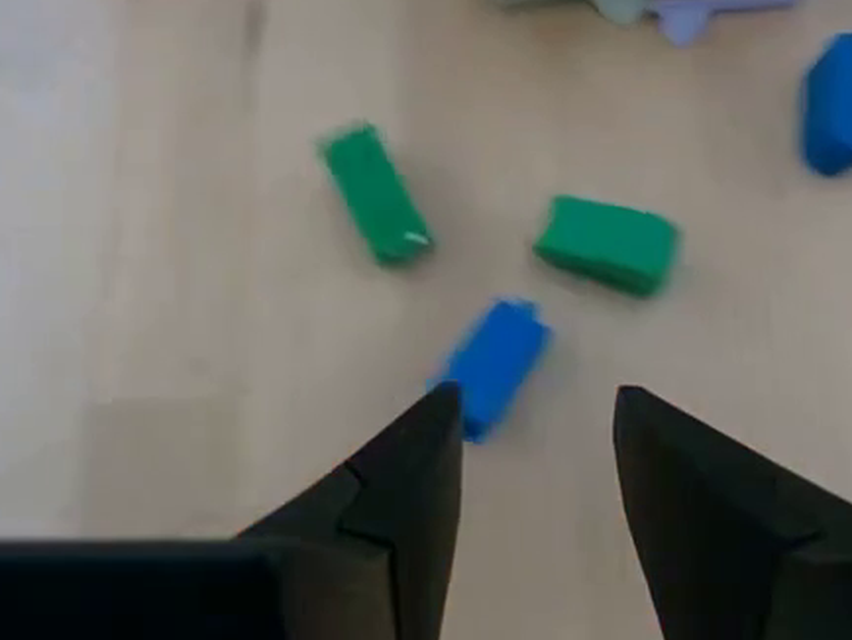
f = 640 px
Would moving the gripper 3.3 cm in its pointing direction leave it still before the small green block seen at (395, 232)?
yes

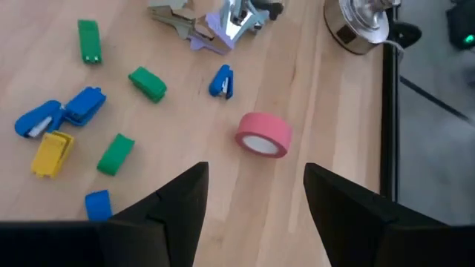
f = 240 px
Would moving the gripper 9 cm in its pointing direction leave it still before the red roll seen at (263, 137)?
yes

